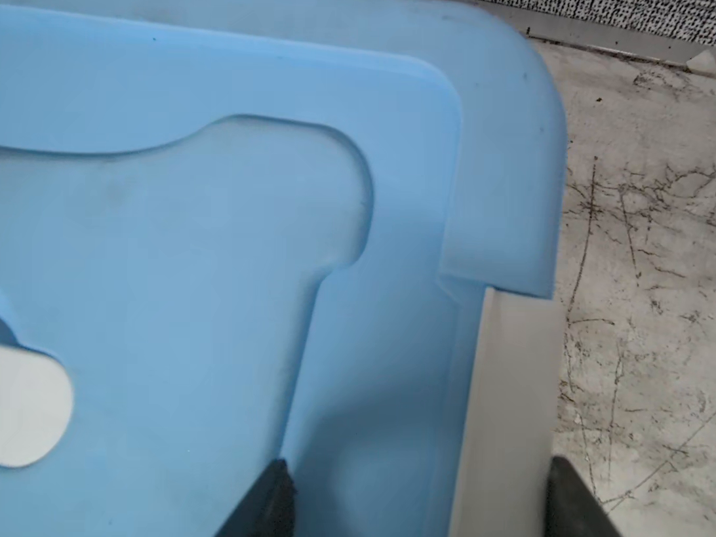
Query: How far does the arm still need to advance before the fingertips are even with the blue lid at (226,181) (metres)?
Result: 0.051 metres forward.
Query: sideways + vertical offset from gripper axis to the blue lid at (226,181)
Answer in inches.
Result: It's 1.8 inches to the left and 1.8 inches up.
